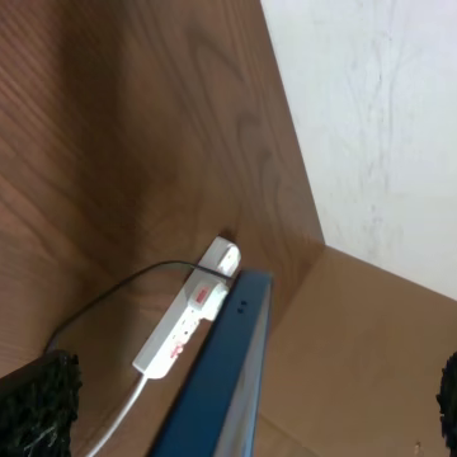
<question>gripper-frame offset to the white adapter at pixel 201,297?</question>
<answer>8.1cm left, 23.5cm down, 36.0cm forward</answer>
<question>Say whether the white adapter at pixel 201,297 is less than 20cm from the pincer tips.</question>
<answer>No</answer>
